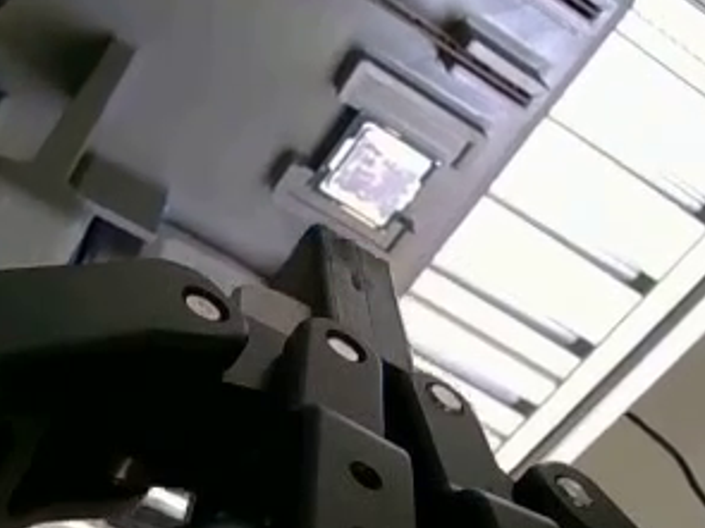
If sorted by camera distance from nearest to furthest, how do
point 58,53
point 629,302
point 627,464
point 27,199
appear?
point 27,199 < point 58,53 < point 629,302 < point 627,464

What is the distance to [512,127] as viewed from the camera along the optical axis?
36.6 centimetres

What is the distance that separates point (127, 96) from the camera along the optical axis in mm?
353

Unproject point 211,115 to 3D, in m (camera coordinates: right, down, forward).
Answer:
(-0.053, -0.056, 0.358)

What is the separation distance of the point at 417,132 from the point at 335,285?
22.2 centimetres

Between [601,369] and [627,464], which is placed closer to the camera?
[601,369]

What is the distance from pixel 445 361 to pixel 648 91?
143mm

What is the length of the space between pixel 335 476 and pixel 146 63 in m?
0.28

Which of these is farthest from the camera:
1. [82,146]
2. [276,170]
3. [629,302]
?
[629,302]

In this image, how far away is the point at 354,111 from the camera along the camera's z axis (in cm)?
35.9

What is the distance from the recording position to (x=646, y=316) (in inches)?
16.56

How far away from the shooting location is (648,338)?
1.406 feet

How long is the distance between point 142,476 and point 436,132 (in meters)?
0.27

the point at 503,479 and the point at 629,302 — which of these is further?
the point at 629,302

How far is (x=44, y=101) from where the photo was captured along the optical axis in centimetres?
35.3

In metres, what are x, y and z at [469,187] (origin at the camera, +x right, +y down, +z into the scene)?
(0.046, -0.030, 0.377)

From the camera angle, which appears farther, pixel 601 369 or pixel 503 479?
pixel 601 369

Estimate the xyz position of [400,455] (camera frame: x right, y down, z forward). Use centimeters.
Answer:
(0.5, 2.0, 9.9)

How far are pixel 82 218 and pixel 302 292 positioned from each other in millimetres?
109

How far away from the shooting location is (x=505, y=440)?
1.483 ft

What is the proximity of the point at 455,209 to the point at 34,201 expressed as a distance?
19.5cm

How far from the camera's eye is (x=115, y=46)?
336 millimetres

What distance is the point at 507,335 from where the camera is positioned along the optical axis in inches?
16.65
